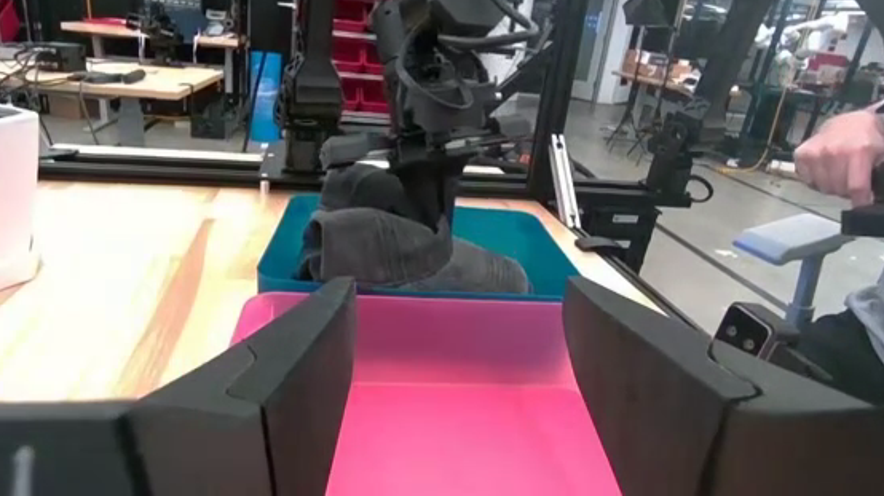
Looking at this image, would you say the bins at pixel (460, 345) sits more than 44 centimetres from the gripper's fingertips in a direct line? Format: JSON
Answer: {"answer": false}
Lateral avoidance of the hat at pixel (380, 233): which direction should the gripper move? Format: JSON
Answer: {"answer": "right"}
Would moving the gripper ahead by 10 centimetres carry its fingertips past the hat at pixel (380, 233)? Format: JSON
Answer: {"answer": false}
